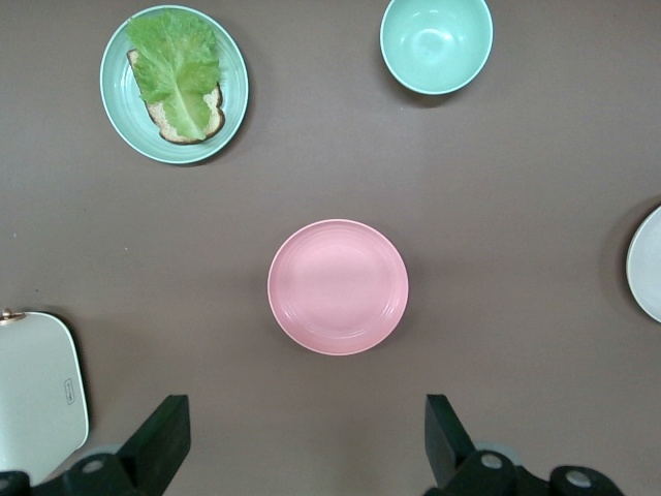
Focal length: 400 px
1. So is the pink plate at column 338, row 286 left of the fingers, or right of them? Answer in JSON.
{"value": "right"}
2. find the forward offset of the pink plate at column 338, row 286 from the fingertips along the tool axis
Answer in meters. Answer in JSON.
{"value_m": 0.422}
